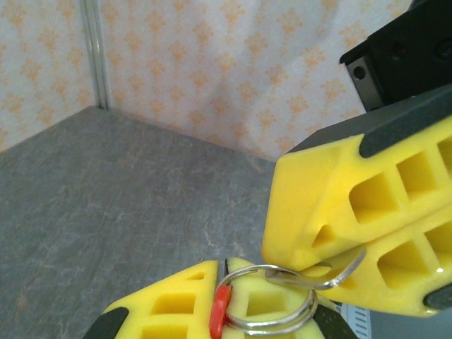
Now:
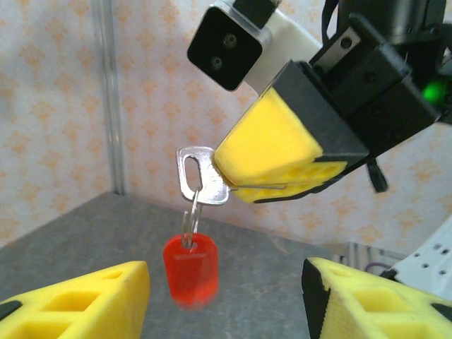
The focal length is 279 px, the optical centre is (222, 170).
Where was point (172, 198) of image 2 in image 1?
[157, 115]
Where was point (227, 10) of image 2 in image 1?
out of view
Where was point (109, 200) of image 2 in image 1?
[94, 114]
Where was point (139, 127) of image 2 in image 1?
[121, 39]
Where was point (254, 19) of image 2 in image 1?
moved
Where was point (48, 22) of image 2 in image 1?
out of view
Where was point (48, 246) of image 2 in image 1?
[40, 156]
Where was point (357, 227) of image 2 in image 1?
hidden
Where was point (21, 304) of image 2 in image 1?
on the gripper
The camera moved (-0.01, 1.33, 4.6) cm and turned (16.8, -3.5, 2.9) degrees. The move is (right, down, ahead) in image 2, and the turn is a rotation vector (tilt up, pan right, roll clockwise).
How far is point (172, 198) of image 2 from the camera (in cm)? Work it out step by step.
Match in image 1: (157, 115)
Lens distortion: small
Without the rotation = (157, 115) rotated by (-16.8, 3.5, -2.9) degrees = (175, 201)
Parallax in x = 175 - 172 = 3 px, too small to triangulate
Estimated depth ≈ 88.8 cm
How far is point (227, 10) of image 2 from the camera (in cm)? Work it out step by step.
Match in image 1: out of view, so can't triangulate
Estimated depth ≈ 16.0 cm
